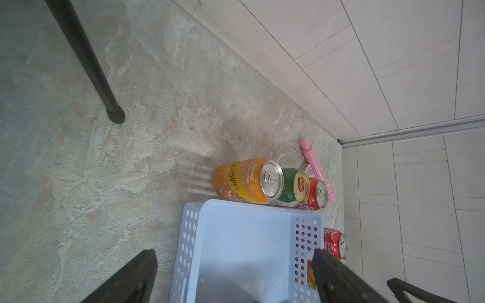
**Question:** What is the distance that the fingertips are from the orange can near column 248, row 180? Roughly is fine.
**Answer:** 0.14 m

